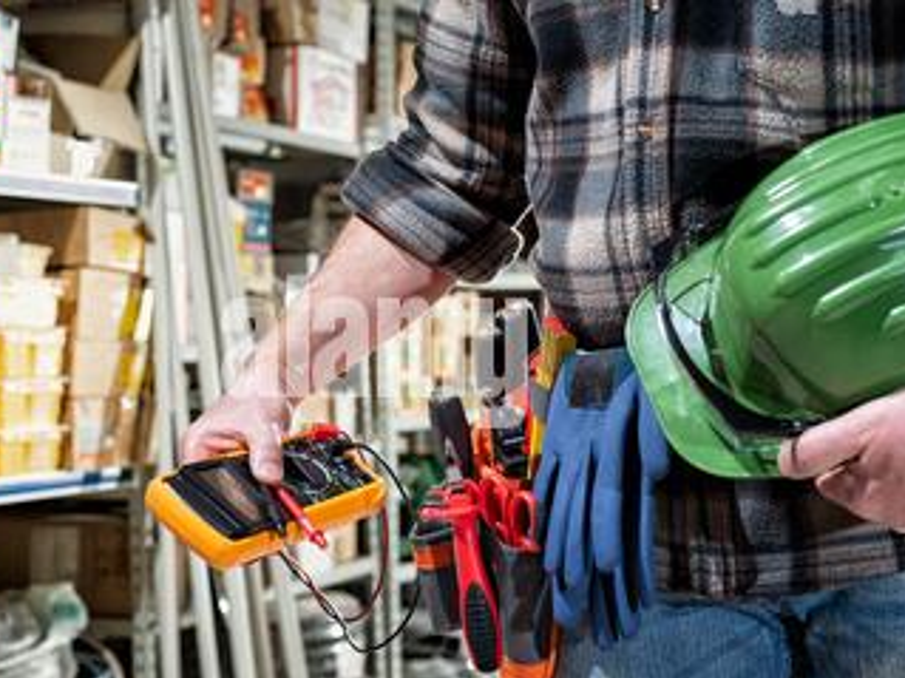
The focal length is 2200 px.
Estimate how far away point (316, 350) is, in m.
1.735
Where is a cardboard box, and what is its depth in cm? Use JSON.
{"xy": [75, 234], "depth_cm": 315.0}
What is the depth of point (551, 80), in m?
1.632
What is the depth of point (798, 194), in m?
1.394
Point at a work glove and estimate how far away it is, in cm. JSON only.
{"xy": [574, 478], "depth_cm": 160.0}
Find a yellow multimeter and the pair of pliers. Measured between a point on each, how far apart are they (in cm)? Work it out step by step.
Yellow multimeter: pixel (265, 509), depth ≈ 164.3 cm
Pair of pliers: pixel (472, 568), depth ≈ 171.4 cm
Difference across the image ≈ 16.5 cm
Depth difference = 171.4 − 164.3 = 7.1 cm
Total distance = √(difference across the image² + depth difference²) = √(16.5² + 7.1²) = 18.0 cm
